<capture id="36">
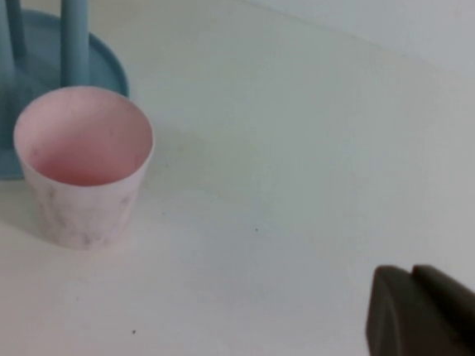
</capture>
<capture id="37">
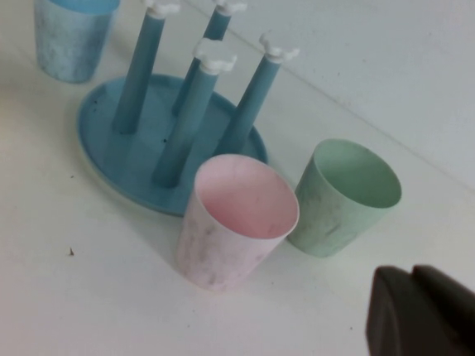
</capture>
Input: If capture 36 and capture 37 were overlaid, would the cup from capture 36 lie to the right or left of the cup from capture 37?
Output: Left
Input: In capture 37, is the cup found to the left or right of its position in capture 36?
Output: Right
